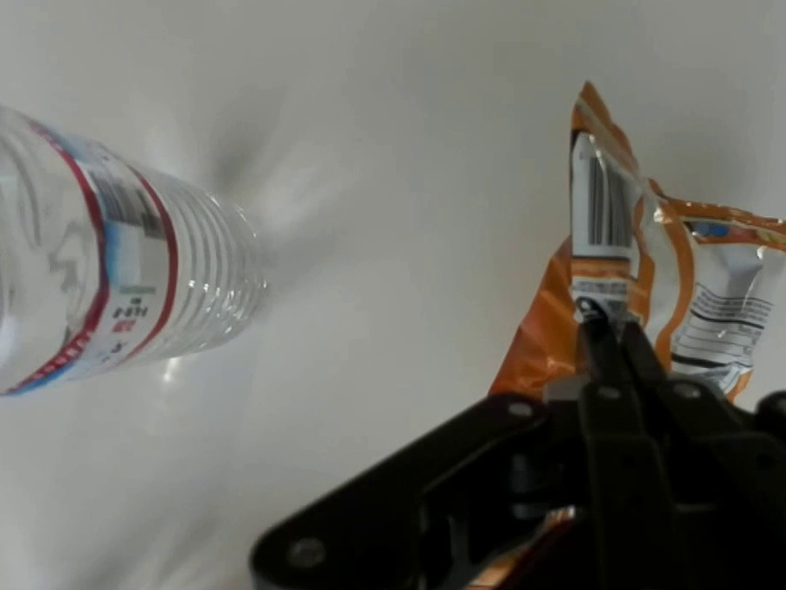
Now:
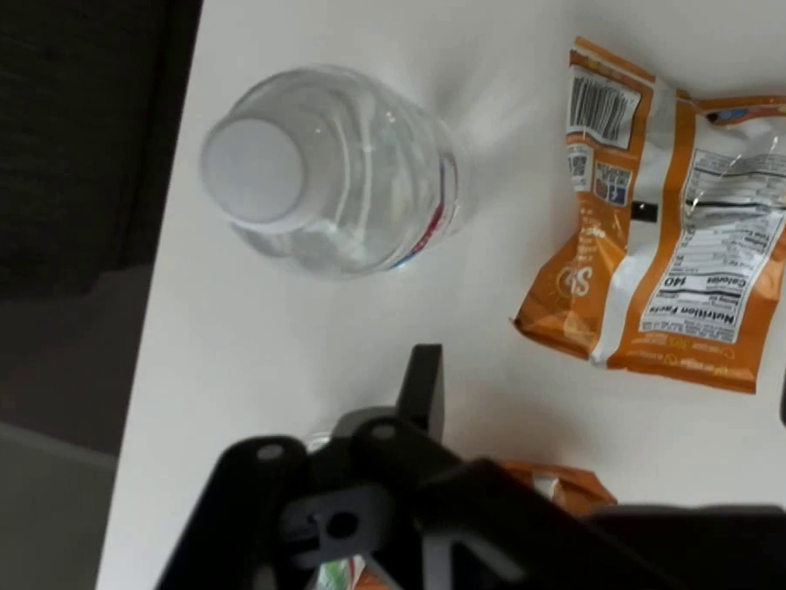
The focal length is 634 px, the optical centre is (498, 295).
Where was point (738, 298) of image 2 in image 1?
hidden
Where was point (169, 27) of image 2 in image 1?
out of view
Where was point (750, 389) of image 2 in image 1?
hidden
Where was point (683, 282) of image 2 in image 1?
hidden
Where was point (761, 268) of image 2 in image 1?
hidden
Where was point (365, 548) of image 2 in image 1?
on the gripper
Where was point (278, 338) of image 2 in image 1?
out of view
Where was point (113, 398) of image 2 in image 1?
out of view
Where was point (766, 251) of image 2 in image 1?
hidden
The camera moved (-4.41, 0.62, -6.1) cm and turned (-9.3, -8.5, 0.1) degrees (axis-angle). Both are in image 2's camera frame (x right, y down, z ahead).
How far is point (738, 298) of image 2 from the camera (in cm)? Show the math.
Same point in image 1: hidden, so can't triangulate
Depth ~ 32.7 cm
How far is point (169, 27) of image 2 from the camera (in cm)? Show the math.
Same point in image 1: out of view, so can't triangulate
Depth ~ 82.5 cm
